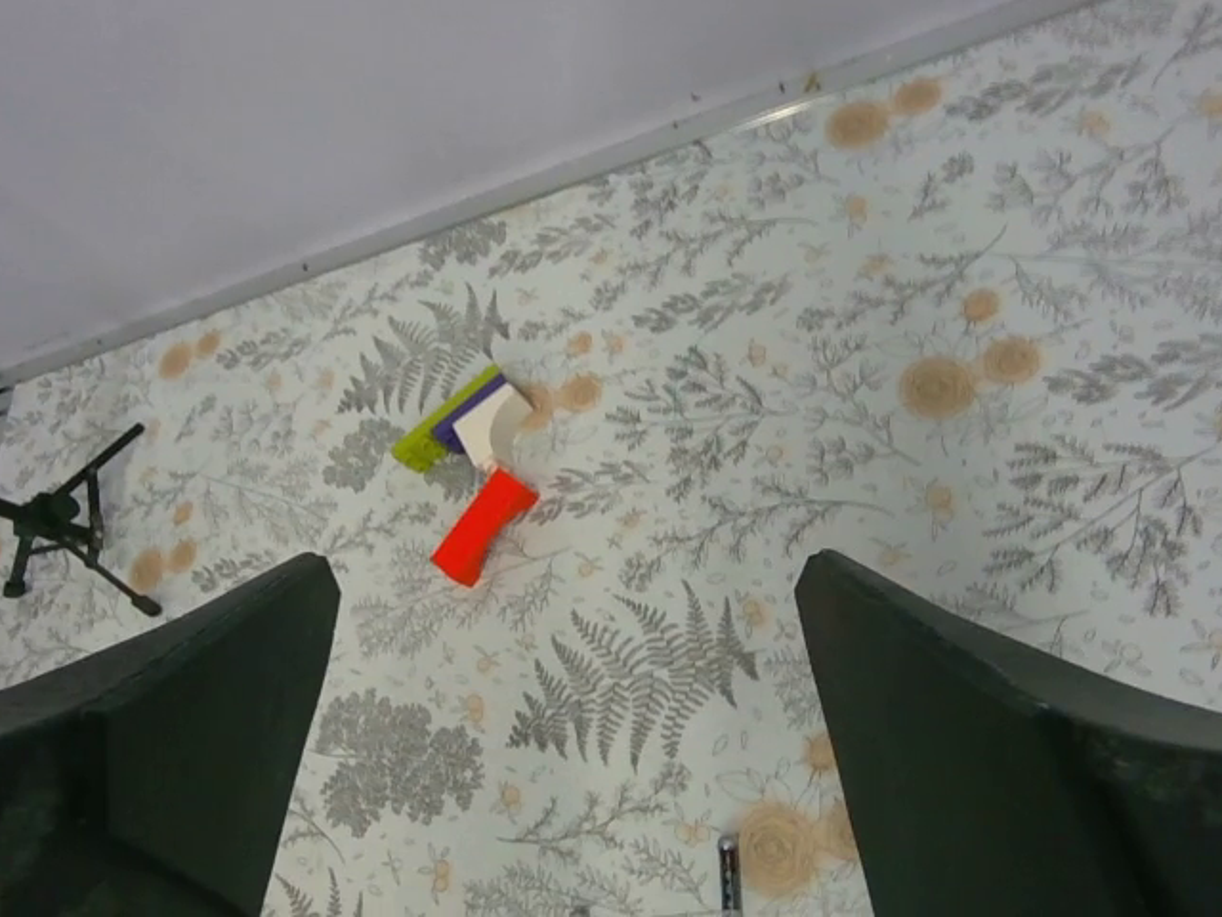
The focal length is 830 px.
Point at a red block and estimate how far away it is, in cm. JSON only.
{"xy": [505, 497], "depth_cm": 52.9}
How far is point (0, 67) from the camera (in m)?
0.553
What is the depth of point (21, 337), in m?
0.846
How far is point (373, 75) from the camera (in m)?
0.575
